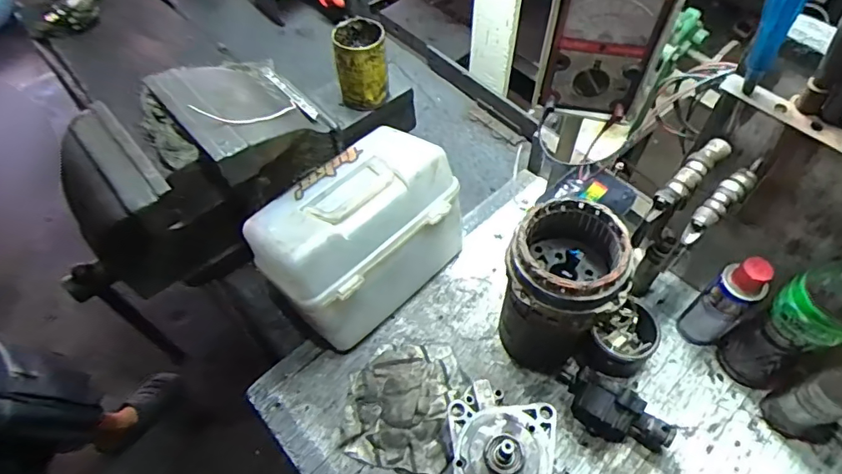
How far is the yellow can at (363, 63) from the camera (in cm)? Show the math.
Endpoints: (356, 16), (365, 111)
Real size ≈ 14.6 cm
Apparent size = sqrt((365 - 356)^2 + (111 - 16)^2) = 95 px
Focal length ≈ 510 px
Distance = focal length * real size / apparent size = 510 * 14.6 / 95 = 78.4 cm
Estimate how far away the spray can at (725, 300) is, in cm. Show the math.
Endpoints: (766, 259), (687, 341)
Real size ≈ 14.5 cm
Apparent size = sqrt((766 - 687)^2 + (341 - 259)^2) = 114 px
Distance = focal length * real size / apparent size = 510 * 14.5 / 114 = 64.9 cm
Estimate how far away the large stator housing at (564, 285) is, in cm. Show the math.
Endpoints: (556, 198), (556, 371)
Real size ≈ 21.2 cm
Apparent size = 371 - 198 = 173 px
Distance = focal length * real size / apparent size = 510 * 21.2 / 173 = 62.5 cm
